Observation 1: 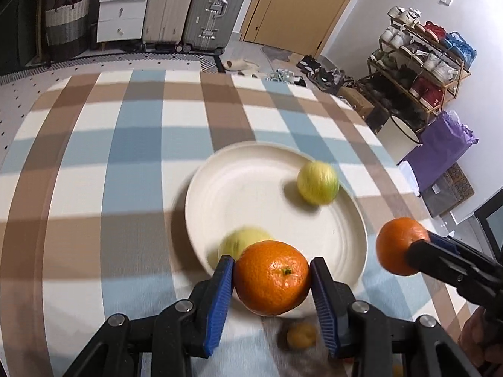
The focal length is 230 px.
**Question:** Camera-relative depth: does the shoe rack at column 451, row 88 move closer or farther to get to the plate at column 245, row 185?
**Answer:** closer

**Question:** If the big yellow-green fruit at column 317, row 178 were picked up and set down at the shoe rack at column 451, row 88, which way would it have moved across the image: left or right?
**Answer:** right

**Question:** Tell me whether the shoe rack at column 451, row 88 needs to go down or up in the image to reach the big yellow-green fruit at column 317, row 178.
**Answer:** down

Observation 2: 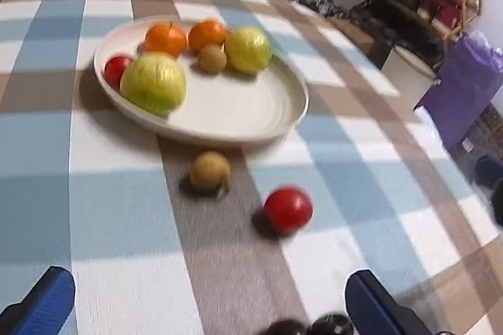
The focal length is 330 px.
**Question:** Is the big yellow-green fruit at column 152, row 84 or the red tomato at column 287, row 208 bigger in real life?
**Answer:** big yellow-green fruit

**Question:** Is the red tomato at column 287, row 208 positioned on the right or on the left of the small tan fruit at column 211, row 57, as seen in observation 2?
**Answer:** right

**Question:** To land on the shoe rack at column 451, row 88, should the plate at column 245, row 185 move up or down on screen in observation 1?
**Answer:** up

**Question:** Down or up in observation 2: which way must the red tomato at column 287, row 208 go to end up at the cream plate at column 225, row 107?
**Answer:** up

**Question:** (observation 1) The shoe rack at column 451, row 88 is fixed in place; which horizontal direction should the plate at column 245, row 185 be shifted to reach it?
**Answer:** right

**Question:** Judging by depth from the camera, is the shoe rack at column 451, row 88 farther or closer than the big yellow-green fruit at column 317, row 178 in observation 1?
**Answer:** farther

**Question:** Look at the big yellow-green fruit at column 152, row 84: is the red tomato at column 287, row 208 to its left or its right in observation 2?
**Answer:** right

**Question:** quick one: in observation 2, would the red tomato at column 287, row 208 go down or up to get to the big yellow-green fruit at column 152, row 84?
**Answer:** up

